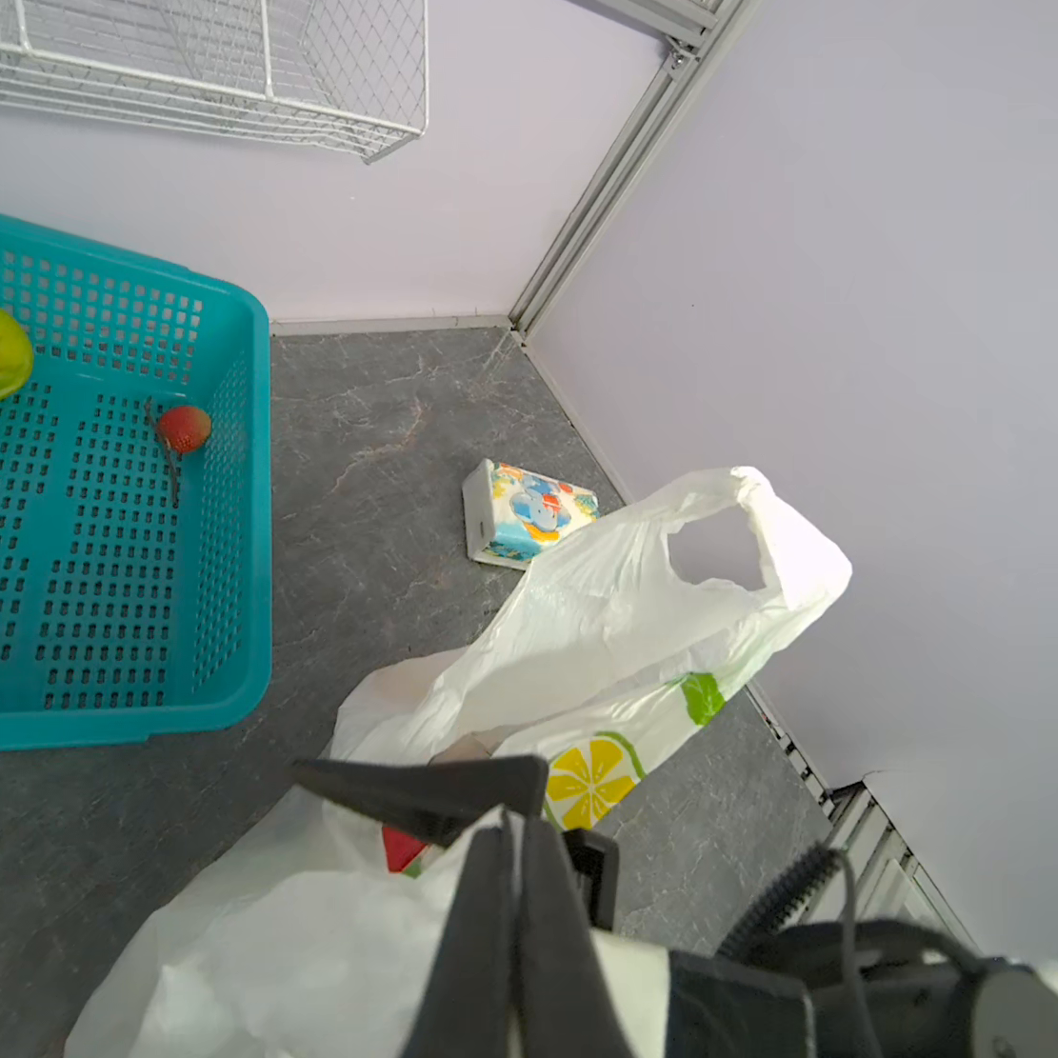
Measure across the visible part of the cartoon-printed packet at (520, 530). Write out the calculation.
Actual size ≈ 9.3 cm
Endpoints: (509, 566), (538, 474)
Size in the image = √((538 − 509)² + (566 − 474)²) = 96 px
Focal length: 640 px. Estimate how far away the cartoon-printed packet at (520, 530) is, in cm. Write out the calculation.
Depth = focal length × actual size ÷ size in the image = 640 × 9.3 ÷ 96 = 62.0 cm
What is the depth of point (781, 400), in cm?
73.4
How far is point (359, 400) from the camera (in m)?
0.69
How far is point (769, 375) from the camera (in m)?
0.74
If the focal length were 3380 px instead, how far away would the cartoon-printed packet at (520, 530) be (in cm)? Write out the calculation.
Depth = focal length × actual size ÷ size in the image = 3380 × 9.3 ÷ 96 = 327.4 cm
